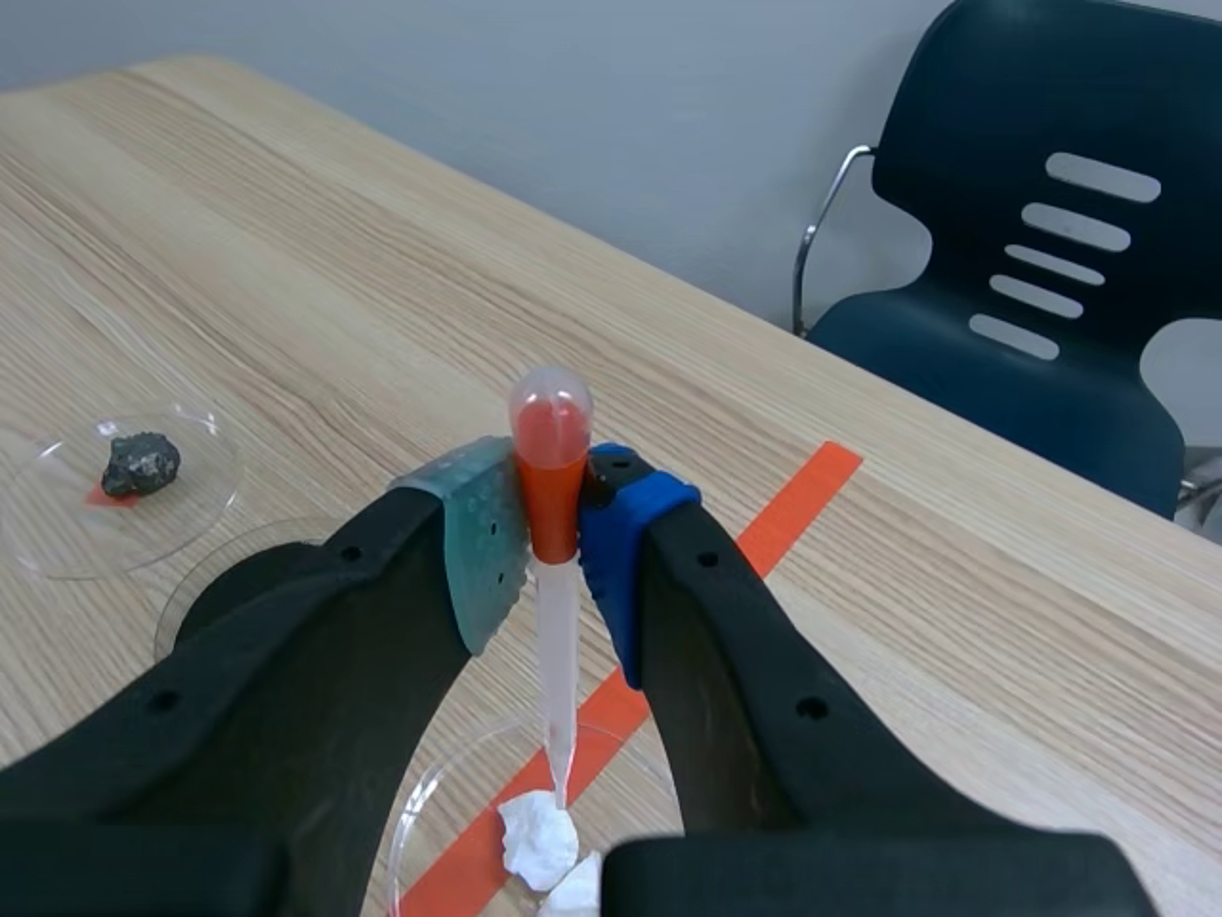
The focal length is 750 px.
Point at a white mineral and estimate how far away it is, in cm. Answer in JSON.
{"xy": [541, 835], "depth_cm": 21.9}
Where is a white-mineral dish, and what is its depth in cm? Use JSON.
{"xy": [411, 839], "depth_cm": 22.8}
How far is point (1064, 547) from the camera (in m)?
0.33
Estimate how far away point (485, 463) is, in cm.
9.9
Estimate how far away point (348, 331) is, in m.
0.40
